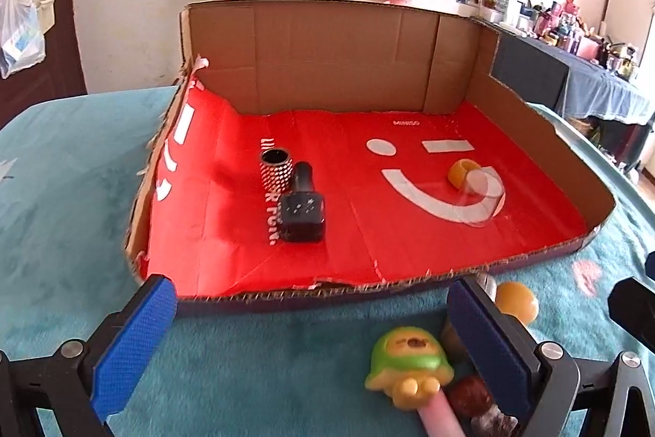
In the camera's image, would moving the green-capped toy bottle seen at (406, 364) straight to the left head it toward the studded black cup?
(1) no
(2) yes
2
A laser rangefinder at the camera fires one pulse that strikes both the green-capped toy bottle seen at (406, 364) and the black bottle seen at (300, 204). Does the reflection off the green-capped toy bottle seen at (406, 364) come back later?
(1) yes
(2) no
2
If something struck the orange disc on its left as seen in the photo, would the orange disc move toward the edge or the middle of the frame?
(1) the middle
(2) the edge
2
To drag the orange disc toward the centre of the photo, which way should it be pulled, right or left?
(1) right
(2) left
2
